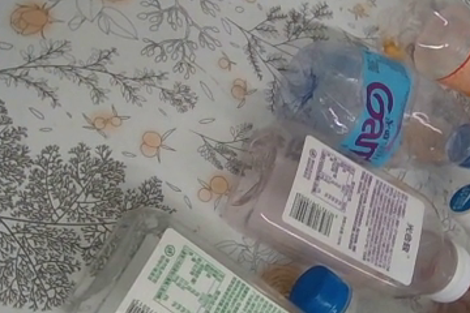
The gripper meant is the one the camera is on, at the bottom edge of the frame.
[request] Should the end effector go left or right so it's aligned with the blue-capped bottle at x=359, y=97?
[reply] right
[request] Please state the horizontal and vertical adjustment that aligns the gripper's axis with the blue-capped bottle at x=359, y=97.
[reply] 8.2 cm right, then 4.8 cm down
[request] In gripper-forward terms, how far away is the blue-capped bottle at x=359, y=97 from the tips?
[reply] 20.2 cm
